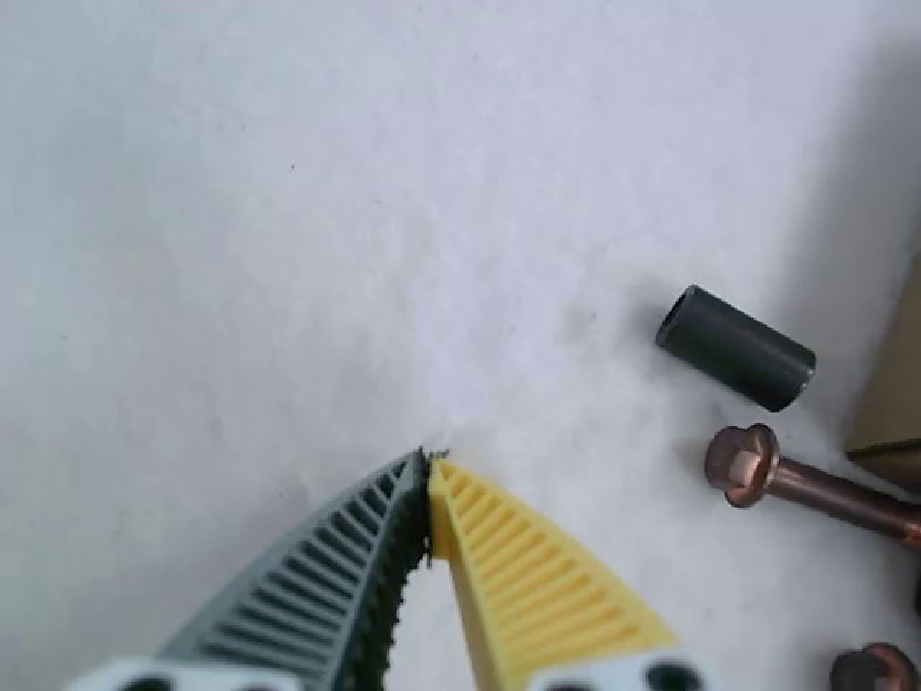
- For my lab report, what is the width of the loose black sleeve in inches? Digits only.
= 0.7
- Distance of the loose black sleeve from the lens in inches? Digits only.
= 6.1
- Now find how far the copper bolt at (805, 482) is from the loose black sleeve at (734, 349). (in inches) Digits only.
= 1.4
